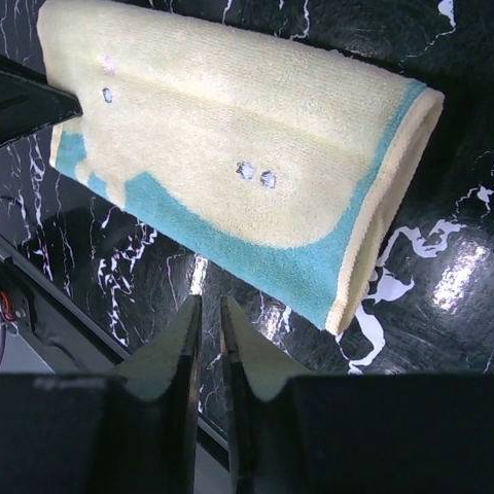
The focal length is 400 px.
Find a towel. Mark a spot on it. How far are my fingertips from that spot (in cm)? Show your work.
Where the fingertips would meet: pixel (210, 304), depth ≈ 14.9 cm
Towel: pixel (269, 151), depth ≈ 19.2 cm
Ahead = object depth − fingertip depth = 19.2 − 14.9 = 4.3 cm
Right of the fingertips ≈ 2.8 cm
Down from the fingertips ≈ -6.7 cm
Total distance = √(ahead² + right² + down²) = √(4.3² + 2.8² + (-6.7)²) = 8.4 cm
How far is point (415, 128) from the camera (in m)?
0.147
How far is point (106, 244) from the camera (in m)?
0.353
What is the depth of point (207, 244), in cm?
24.0
